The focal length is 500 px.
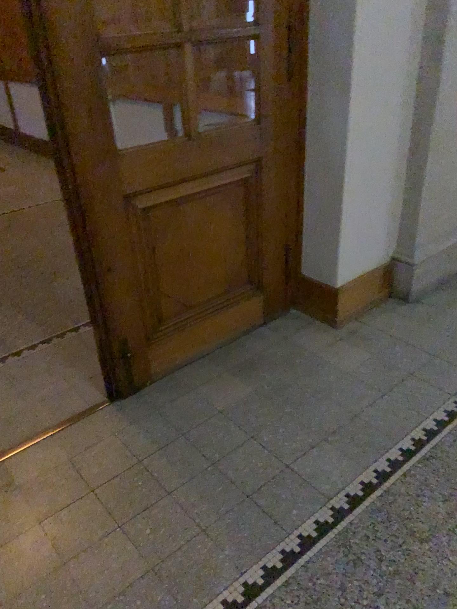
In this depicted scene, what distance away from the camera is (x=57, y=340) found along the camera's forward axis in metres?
2.73

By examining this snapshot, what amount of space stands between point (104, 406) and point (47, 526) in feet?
1.97

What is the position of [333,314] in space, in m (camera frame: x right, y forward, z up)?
(0.56, 2.67, -0.09)

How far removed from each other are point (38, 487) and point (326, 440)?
3.63ft

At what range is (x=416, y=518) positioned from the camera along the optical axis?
1667 mm

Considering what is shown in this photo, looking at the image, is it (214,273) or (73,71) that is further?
(214,273)

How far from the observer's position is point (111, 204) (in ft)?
6.29

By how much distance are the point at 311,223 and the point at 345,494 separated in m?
1.35

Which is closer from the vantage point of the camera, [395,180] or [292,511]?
[292,511]

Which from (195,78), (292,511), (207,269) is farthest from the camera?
(195,78)

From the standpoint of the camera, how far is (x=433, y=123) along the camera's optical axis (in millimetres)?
2455

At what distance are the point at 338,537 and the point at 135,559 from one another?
2.13 ft

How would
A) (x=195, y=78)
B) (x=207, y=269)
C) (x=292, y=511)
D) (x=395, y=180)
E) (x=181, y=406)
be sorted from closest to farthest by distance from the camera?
1. (x=292, y=511)
2. (x=181, y=406)
3. (x=207, y=269)
4. (x=395, y=180)
5. (x=195, y=78)

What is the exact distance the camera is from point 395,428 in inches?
79.7

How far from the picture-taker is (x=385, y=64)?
2.29m

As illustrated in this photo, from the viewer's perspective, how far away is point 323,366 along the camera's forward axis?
2410 mm

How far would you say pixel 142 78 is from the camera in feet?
13.1

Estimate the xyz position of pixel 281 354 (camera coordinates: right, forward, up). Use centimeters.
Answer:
(27, 251, -28)

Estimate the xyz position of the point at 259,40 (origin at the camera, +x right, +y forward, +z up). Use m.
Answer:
(0.13, 2.09, 1.07)

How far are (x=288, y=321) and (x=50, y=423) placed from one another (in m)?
1.31

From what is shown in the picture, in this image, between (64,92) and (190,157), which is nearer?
(64,92)

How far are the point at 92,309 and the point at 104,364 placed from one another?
0.30m

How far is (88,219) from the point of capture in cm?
185
